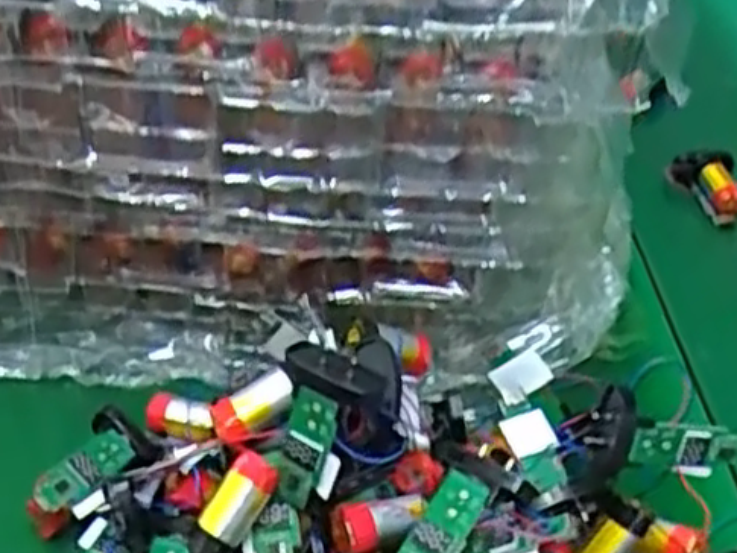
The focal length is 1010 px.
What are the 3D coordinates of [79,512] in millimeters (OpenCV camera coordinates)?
(-103, 85, 357)

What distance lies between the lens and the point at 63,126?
1.110ft

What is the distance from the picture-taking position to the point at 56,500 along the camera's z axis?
1.159 ft

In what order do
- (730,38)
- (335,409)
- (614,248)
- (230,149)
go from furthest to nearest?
(730,38), (614,248), (230,149), (335,409)

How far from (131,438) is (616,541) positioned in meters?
0.179

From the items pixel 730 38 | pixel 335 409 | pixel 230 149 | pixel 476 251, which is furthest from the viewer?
pixel 730 38

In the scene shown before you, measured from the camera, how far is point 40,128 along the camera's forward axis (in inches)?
13.32

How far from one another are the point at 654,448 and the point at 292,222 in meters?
0.146

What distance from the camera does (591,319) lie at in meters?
0.412

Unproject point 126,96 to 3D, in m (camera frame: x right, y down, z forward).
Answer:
(-0.080, -0.060, 0.328)

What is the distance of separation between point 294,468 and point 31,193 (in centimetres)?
14.8

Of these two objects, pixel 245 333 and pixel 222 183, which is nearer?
pixel 222 183

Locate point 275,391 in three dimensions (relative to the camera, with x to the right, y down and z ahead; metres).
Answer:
(-0.031, 0.038, 0.335)

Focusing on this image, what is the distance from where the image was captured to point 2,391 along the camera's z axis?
418 mm

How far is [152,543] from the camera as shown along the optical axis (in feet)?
1.081

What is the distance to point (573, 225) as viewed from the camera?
0.388 metres

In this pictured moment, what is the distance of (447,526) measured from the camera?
0.313m

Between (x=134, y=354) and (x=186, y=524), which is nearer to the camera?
(x=186, y=524)

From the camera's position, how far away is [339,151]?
344 mm

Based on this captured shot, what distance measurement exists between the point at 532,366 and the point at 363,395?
0.115 m

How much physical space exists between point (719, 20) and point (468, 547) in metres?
0.598

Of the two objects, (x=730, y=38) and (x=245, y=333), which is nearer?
(x=245, y=333)
